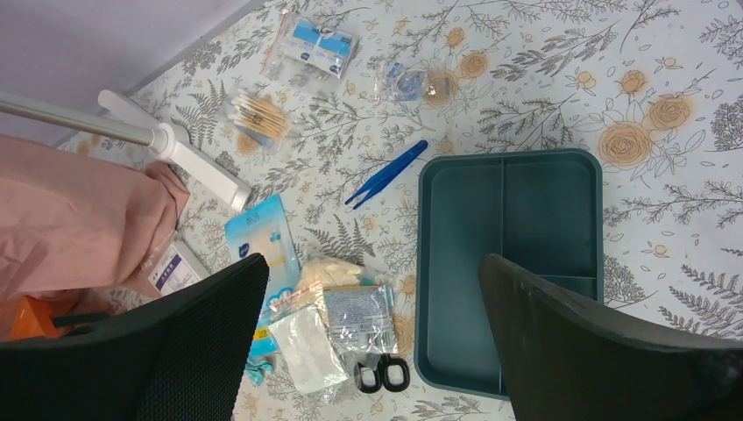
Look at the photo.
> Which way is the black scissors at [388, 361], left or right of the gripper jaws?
right
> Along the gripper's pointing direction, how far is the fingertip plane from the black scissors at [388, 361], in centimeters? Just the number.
5.3
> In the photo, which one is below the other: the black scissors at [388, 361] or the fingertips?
the black scissors at [388, 361]
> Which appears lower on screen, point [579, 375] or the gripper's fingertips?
point [579, 375]
